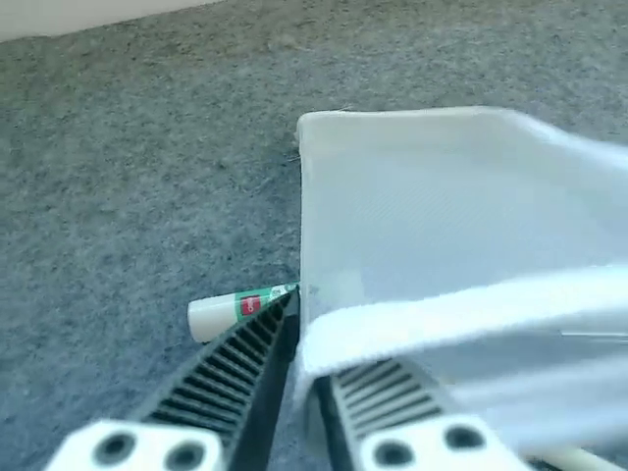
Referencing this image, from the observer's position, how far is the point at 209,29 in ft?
1.290

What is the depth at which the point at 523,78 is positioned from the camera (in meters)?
0.326

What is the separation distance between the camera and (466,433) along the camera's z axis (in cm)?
7.6

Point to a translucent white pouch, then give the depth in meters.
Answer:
(442, 215), 0.232 meters

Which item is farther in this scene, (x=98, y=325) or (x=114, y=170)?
(x=114, y=170)

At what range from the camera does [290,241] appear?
0.247 m

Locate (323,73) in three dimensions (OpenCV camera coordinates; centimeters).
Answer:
(0.7, -12.4, 34.4)

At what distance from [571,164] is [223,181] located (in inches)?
8.17

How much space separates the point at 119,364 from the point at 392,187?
164 mm

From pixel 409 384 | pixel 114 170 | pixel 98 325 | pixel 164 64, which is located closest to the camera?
pixel 409 384

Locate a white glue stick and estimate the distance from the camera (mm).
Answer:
(239,309), 212 mm

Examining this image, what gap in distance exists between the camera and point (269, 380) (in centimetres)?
10.0

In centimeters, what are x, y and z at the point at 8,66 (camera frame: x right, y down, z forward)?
(-25.9, -14.2, 37.4)

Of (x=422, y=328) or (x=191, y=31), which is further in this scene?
(x=191, y=31)

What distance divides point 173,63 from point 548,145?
285mm

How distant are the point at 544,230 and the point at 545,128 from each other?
86mm

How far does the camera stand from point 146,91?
339mm

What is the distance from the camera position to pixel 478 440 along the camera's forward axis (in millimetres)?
75

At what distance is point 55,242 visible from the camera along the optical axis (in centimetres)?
25.3
